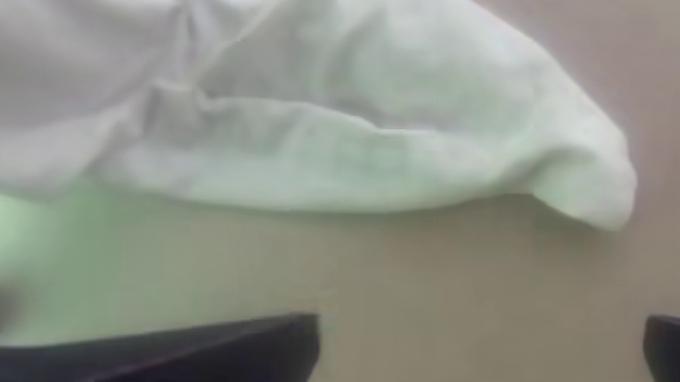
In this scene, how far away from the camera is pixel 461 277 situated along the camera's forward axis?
0.209 meters

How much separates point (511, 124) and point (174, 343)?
15.5 centimetres

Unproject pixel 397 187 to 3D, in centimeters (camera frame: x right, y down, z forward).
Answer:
(2.4, -0.1, 21.9)

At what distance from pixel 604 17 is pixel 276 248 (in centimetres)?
18.5

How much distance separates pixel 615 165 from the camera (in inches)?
6.65

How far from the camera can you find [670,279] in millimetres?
164

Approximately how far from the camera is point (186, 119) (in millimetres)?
268

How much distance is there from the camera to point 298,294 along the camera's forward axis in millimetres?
255

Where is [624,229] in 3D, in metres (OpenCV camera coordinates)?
(0.105, 0.014, 0.174)

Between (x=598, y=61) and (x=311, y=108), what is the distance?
124mm

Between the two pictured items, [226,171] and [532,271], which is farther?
[226,171]

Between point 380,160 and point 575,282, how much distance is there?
94 millimetres

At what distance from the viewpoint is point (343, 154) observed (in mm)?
227

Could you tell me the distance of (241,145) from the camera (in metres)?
0.262

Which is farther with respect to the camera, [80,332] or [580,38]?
[80,332]

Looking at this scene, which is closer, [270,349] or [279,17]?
[270,349]

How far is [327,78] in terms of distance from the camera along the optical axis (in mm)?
232

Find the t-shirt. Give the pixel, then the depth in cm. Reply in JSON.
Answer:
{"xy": [363, 90], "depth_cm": 22.4}
